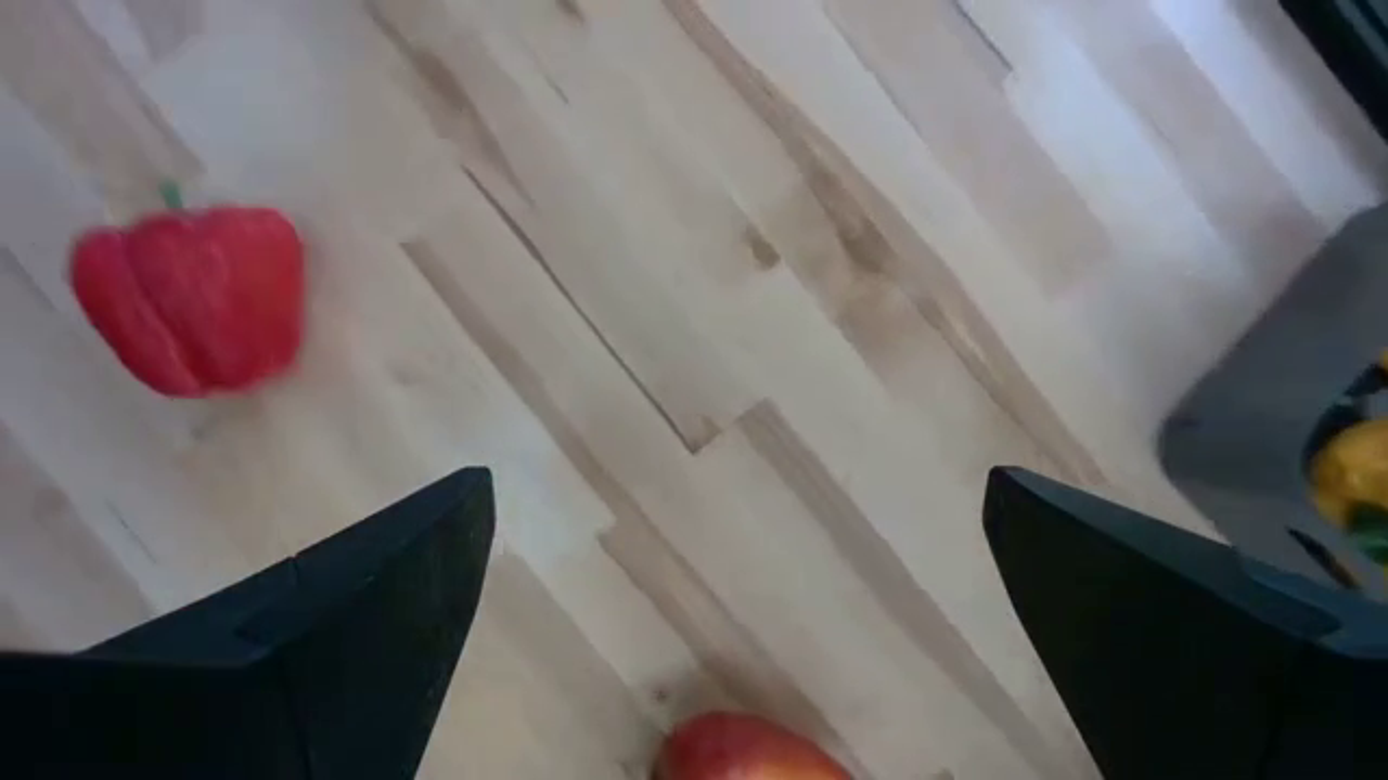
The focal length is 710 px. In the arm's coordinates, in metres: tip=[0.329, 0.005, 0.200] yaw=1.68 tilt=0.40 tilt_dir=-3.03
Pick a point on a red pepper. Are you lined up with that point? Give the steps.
Red pepper: pixel (189, 278)
Going straight down, the gripper lands at: (713, 454)
Offset right in the picture ≈ -0.191 m
Offset up in the picture ≈ 0.065 m
Picture right, in the arm's axes = (cos(yaw), sin(yaw)) = (cos(1.68), sin(1.68)) = (-0.109, 0.994)
Picture up, in the arm's axes = (-sin(yaw), cos(yaw)) = (-0.994, -0.109)
Move = offset right × picture right + offset up × picture up = -0.191 × (-0.109, 0.994) + 0.065 × (-0.994, -0.109) = (-0.044, -0.197) m
New position = tip + move = (0.329, 0.005) + (-0.044, -0.197) = (0.285, -0.192) m
Length of the move = √((-0.044)² + (-0.197)²) = 0.202 m
Lined up (within 0.02 m)? 0.202 ≥ 0.02, so no
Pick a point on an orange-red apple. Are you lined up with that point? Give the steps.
Orange-red apple: pixel (725, 746)
Going straight down, the gripper lands at: (713, 454)
Offset right in the picture ≈ 0.004 m
Offset up in the picture ≈ -0.113 m
Picture right, in the arm's axes = (cos(yaw), sin(yaw)) = (cos(1.68), sin(1.68)) = (-0.109, 0.994)
Picture up, in the arm's axes = (-sin(yaw), cos(yaw)) = (-0.994, -0.109)
Move = offset right × picture right + offset up × picture up = 0.004 × (-0.109, 0.994) + (-0.113) × (-0.994, -0.109) = (0.112, 0.016) m
New position = tip + move = (0.329, 0.005) + (0.112, 0.016) = (0.441, 0.021) m
Length of the move = √(0.112² + 0.016²) = 0.113 m
Lined up (within 0.02 m)? 0.113 ≥ 0.02, so no
